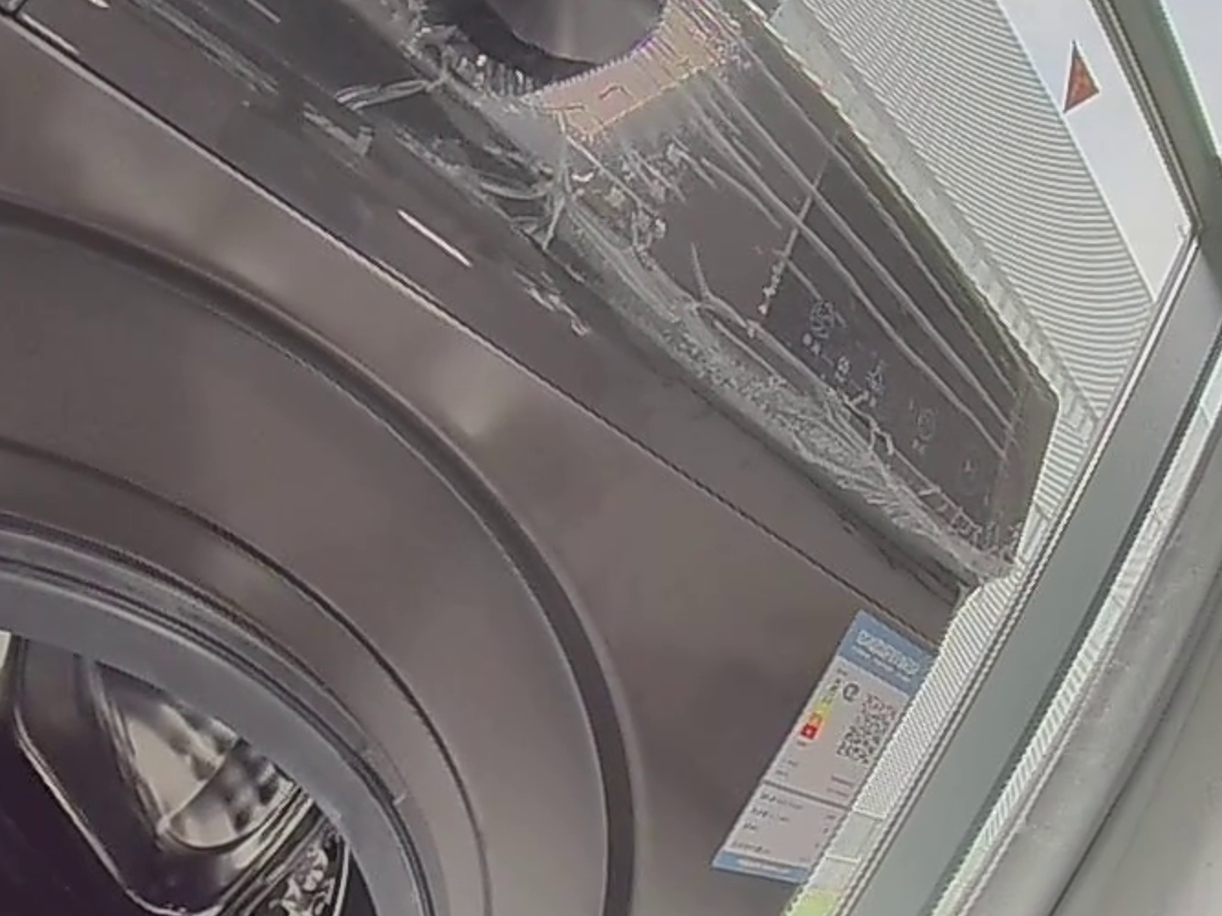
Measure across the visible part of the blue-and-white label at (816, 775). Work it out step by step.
True size ≈ 11.3 cm
Edges: (758, 876), (900, 632)
Size in pixels = √((900 − 758)² + (876 − 632)²) = 282 px
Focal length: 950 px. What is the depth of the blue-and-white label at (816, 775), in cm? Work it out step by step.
Depth = focal length × true size ÷ size in pixels = 950 × 11.3 ÷ 282 = 38.1 cm
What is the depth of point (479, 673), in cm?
26.3
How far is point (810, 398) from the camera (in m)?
0.290
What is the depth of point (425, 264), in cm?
21.1
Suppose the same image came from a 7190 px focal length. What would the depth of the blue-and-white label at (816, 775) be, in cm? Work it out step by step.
Depth = focal length × true size ÷ size in pixels = 7190 × 11.3 ÷ 282 = 288.1 cm
